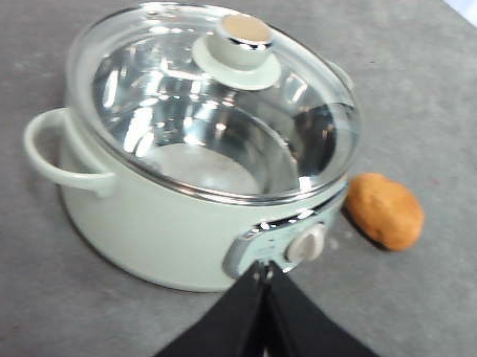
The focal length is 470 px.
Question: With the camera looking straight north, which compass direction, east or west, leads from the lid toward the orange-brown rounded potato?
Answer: East.

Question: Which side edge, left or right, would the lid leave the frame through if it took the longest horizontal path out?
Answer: Right.

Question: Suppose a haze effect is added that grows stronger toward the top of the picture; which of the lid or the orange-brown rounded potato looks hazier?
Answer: The lid.

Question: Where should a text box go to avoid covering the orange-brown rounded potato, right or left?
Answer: Left.

